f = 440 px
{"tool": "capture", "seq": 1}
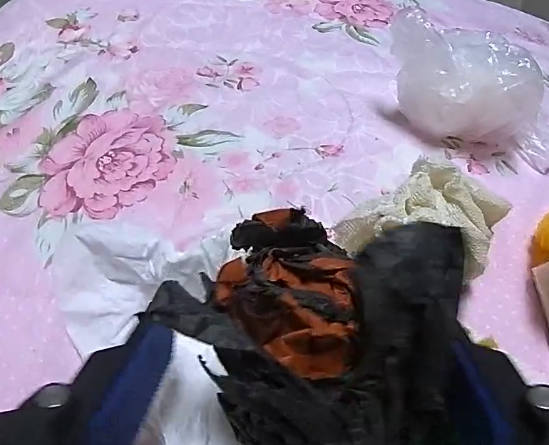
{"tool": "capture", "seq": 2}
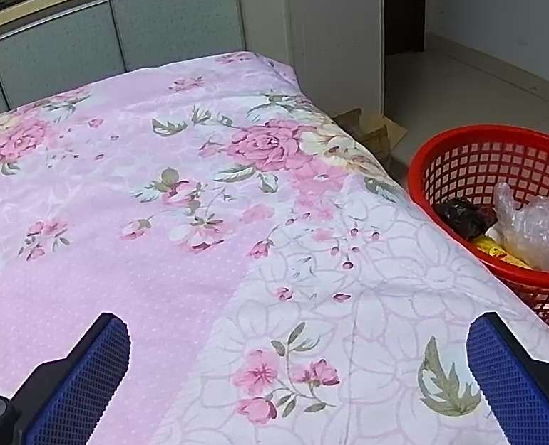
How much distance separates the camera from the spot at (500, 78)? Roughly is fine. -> 200 cm
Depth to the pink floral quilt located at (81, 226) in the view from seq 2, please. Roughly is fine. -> 31 cm
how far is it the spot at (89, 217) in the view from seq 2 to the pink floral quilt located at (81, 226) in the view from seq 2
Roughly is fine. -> 1 cm
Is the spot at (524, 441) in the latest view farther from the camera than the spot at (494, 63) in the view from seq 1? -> nope
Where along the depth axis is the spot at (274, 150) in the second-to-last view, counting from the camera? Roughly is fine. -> 23 cm
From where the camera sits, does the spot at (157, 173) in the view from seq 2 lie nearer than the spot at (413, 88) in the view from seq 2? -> yep
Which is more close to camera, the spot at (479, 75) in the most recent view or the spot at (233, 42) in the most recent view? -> the spot at (233, 42) in the most recent view
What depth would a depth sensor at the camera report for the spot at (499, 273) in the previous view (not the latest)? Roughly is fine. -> 19 cm
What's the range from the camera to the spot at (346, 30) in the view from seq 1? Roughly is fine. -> 33 cm
